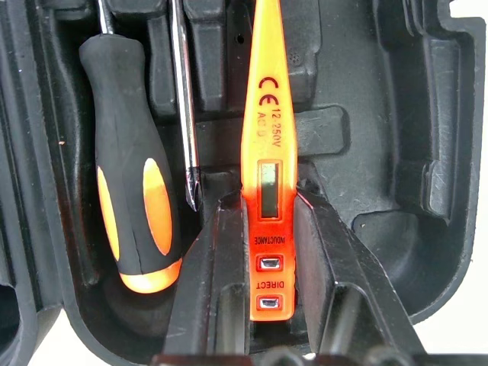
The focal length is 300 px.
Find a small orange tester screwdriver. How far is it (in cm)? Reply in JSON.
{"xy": [266, 136], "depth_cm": 8.8}
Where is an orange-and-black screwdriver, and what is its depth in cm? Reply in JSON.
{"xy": [136, 214], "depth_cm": 9.3}
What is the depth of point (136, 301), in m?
0.105
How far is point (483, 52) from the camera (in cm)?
9.6
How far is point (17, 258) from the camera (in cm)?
8.9
